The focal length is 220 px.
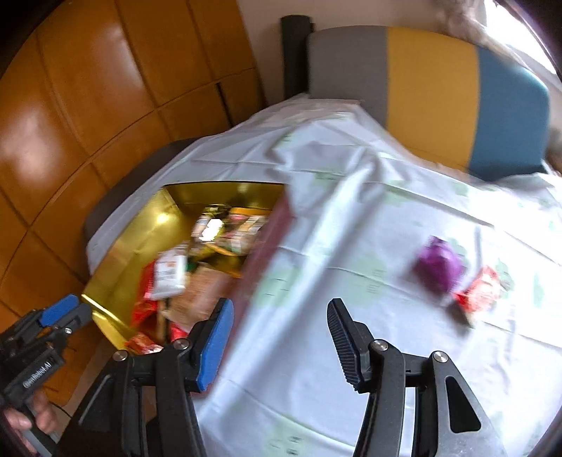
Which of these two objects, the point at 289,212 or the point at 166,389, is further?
the point at 289,212

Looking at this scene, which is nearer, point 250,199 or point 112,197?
point 250,199

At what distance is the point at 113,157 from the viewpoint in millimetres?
652

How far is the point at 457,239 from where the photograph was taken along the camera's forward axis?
8.71 inches

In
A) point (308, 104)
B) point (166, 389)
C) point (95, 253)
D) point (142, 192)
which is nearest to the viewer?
point (166, 389)

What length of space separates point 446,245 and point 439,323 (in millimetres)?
88

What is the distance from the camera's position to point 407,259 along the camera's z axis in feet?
0.731

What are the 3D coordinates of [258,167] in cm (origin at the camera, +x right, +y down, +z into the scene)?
(-4.1, -15.3, 40.6)

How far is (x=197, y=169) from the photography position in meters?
0.482

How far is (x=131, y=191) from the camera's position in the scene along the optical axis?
0.551 m

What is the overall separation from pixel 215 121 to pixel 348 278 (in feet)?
3.783

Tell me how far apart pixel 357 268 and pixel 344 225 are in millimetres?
71

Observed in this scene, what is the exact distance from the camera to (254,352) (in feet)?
0.654

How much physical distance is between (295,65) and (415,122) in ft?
2.056

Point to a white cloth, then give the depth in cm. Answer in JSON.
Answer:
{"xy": [351, 218], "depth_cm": 28.3}

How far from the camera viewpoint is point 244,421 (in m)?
0.152

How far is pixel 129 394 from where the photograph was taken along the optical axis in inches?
1.85

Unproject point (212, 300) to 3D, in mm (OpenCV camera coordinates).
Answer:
(-66, 54, 201)
